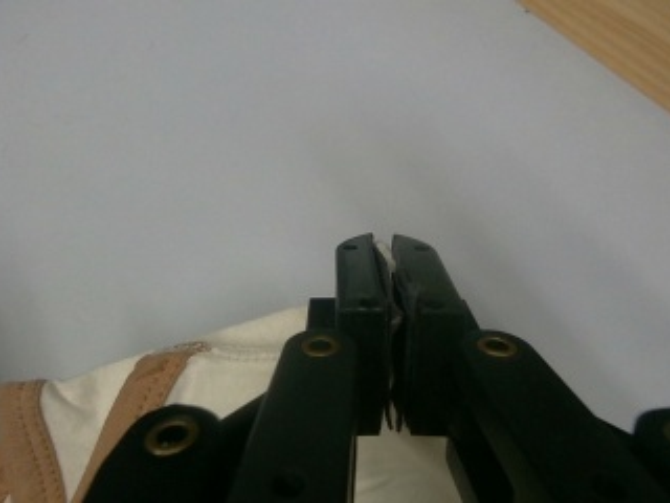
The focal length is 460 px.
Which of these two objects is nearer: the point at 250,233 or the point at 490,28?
the point at 250,233

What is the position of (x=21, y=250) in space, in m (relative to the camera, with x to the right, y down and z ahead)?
(-0.129, 0.000, 0.186)

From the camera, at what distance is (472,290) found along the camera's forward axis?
0.166 meters

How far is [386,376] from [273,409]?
2.8 centimetres

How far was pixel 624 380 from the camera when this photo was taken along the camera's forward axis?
148 millimetres

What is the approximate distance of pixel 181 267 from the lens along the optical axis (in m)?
0.178

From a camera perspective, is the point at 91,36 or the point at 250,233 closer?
the point at 250,233

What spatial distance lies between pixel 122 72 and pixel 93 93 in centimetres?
1.8

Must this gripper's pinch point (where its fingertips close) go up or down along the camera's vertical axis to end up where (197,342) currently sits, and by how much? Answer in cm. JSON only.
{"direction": "down", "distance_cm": 2.5}

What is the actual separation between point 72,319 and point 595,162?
0.218m

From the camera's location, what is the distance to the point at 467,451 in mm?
71

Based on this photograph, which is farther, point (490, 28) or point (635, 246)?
point (490, 28)

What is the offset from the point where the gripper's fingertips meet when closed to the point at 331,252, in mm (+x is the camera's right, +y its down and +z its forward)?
(-10, -6, 65)

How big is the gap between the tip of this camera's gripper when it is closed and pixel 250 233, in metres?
0.084

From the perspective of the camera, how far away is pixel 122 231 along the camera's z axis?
188mm

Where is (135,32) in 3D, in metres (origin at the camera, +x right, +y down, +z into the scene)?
(-0.109, -0.120, 0.247)

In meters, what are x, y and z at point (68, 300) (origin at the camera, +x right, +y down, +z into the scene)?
(-0.102, 0.019, 0.174)

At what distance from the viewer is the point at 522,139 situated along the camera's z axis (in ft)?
0.647

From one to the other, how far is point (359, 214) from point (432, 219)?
0.029 m

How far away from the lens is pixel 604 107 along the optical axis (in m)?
0.203

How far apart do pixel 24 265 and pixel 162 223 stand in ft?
0.187

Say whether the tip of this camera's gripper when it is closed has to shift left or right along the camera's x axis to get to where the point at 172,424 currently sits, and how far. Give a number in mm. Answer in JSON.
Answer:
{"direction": "left", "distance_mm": 30}

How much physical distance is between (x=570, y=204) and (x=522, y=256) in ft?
0.107

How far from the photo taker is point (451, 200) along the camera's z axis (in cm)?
18.5

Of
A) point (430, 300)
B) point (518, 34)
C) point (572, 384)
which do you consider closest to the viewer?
point (430, 300)

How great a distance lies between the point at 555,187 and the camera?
18.4 centimetres

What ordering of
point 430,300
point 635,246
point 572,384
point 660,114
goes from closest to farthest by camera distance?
point 430,300 < point 572,384 < point 635,246 < point 660,114
